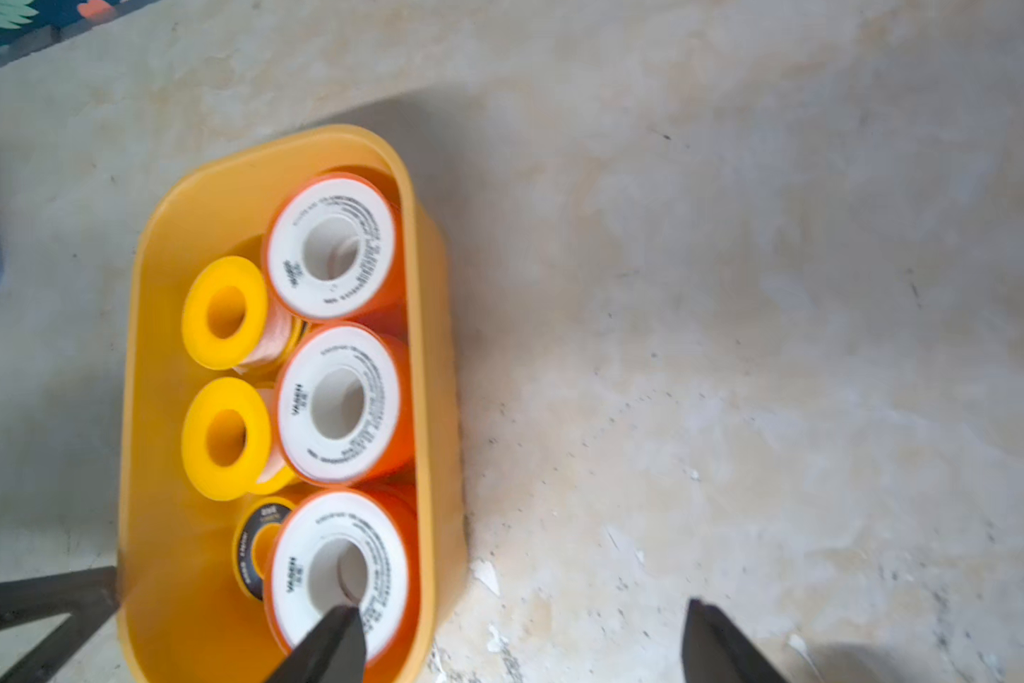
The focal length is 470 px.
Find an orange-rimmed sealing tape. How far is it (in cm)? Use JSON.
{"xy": [343, 391], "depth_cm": 22.4}
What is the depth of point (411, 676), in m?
0.177
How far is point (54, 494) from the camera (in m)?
0.336
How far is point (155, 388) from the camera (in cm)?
24.7
